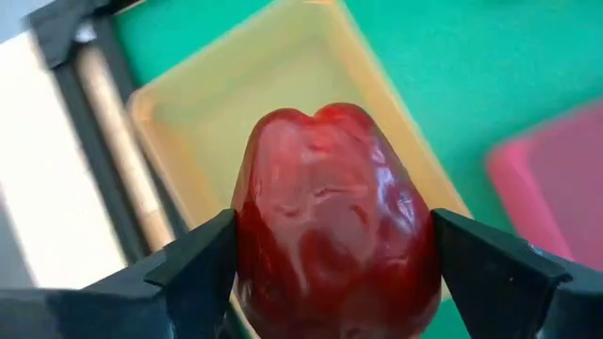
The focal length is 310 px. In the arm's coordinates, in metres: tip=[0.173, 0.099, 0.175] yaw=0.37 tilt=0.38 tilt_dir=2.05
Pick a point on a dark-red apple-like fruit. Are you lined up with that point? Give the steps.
Dark-red apple-like fruit: at (332, 217)
Spot straight below the gripper: (332, 226)
Offset right in the picture ≈ -0.002 m
Offset up in the picture ≈ 0.007 m
Picture right, in the arm's axes = (cos(yaw), sin(yaw)) = (cos(0.37), sin(0.37)) = (0.932, 0.362)
Picture up, in the arm's axes = (-sin(yaw), cos(yaw)) = (-0.362, 0.932)
Move = offset right × picture right + offset up × picture up = -0.002 × (0.932, 0.362) + 0.007 × (-0.362, 0.932) = (-0.004, 0.006) m
New position = tip + move = (0.173, 0.099) + (-0.004, 0.006) = (0.169, 0.105) m
Length of the move = √((-0.004)² + 0.006²) = 0.007 m
Lined up (within 0.02 m)? 0.007 < 0.02, so yes
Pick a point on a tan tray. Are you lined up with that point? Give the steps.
Tan tray: at (203, 122)
Spot straight below the gripper: (332, 226)
Offset right in the picture ≈ -0.119 m
Offset up in the picture ≈ 0.075 m
Picture right, in the arm's axes = (cos(yaw), sin(yaw)) = (cos(0.37), sin(0.37)) = (0.932, 0.362)
Picture up, in the arm's axes = (-sin(yaw), cos(yaw)) = (-0.362, 0.932)
Move = offset right × picture right + offset up × picture up = -0.119 × (0.932, 0.362) + 0.075 × (-0.362, 0.932) = (-0.138, 0.027) m
New position = tip + move = (0.173, 0.099) + (-0.138, 0.027) = (0.035, 0.126) m
Length of the move = √((-0.138)² + 0.027²) = 0.141 m
Lined up (within 0.02 m)? 0.141 ≥ 0.02, so no
